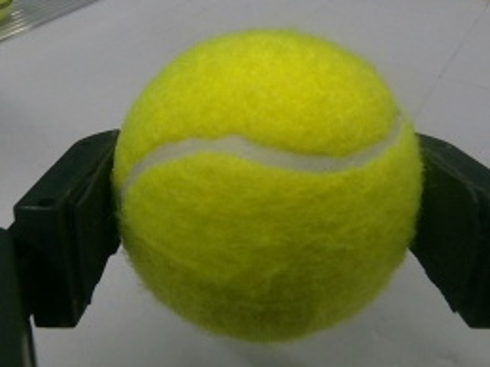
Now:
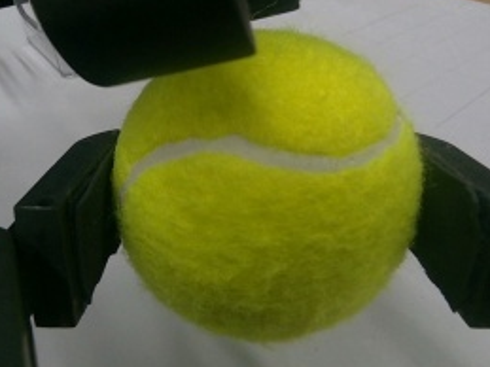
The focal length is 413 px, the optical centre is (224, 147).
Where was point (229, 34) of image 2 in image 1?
moved
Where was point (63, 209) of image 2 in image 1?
on the gripper
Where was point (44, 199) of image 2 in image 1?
on the gripper
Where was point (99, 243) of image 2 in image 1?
on the gripper
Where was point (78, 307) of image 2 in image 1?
on the gripper
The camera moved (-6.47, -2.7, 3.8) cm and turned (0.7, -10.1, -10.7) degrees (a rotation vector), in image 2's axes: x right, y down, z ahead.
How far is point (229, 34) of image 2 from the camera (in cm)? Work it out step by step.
Match in image 1: it moved, so can't triangulate
Depth ≈ 4.1 cm
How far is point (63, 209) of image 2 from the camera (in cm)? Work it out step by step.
Match in image 1: it moves with the camera, so can't triangulate
Depth ≈ 6.2 cm
